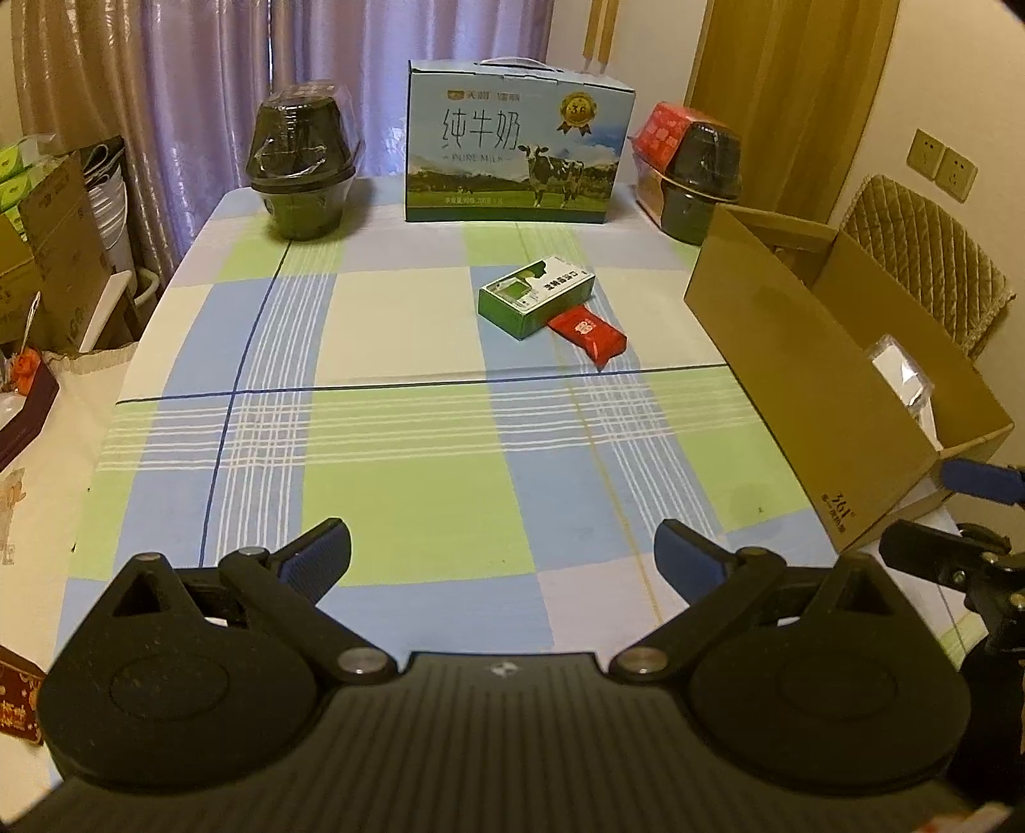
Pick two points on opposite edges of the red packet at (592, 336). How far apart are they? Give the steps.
True span ≈ 6.6 cm
Edge pixels: (564, 312), (616, 356)
Span in the image = √((616 − 564)² + (356 − 312)²) = 68 px
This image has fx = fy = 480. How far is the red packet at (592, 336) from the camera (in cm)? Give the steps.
Distance from the camera = focal length × true span ÷ span in the image = 480 × 6.6 ÷ 68 = 46.6 cm
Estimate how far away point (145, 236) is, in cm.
118.9
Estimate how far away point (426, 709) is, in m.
0.050
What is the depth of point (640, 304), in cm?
50.2
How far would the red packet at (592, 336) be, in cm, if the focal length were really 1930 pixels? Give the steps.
Distance from the camera = focal length × true span ÷ span in the image = 1930 × 6.6 ÷ 68 = 187.3 cm
